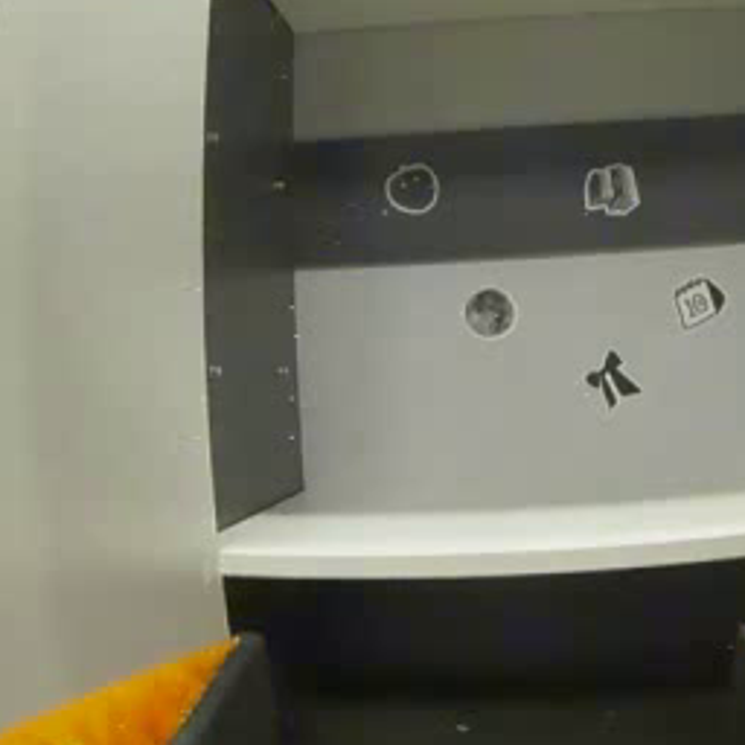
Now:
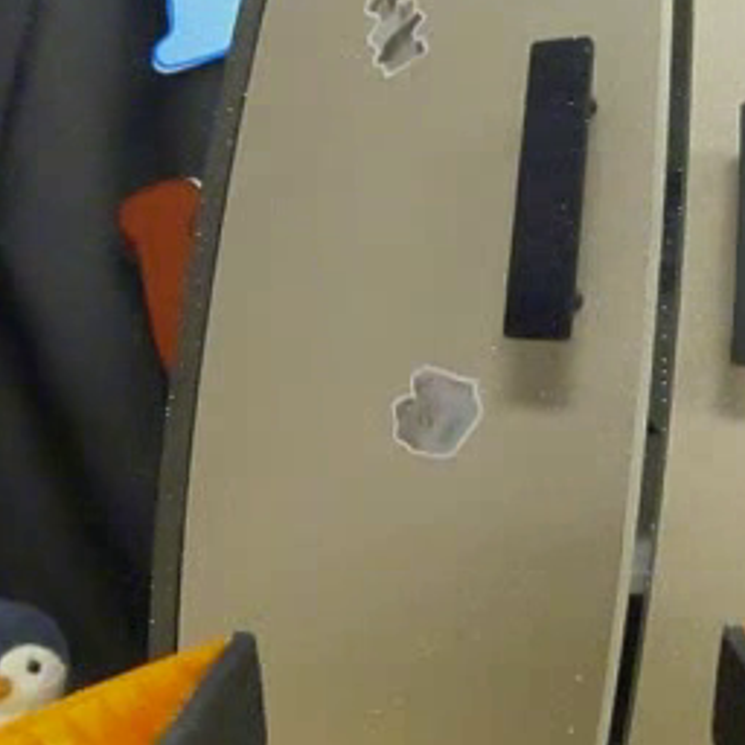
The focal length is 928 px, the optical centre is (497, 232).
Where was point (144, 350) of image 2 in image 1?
hidden
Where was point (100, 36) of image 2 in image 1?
hidden
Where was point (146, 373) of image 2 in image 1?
hidden
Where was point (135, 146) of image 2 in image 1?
hidden
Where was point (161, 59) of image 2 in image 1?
hidden
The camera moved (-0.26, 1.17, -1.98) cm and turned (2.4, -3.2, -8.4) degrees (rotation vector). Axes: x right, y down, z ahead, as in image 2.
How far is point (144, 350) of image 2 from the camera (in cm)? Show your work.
Same point in image 1: hidden, so can't triangulate
Depth by eye ≈ 107.8 cm
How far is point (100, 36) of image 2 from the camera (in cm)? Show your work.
Same point in image 1: hidden, so can't triangulate
Depth by eye ≈ 116.1 cm
